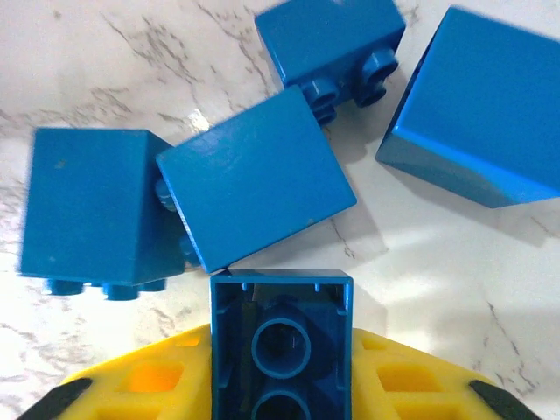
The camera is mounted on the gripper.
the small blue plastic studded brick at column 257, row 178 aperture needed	38 mm
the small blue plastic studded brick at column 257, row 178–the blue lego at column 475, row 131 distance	49 mm
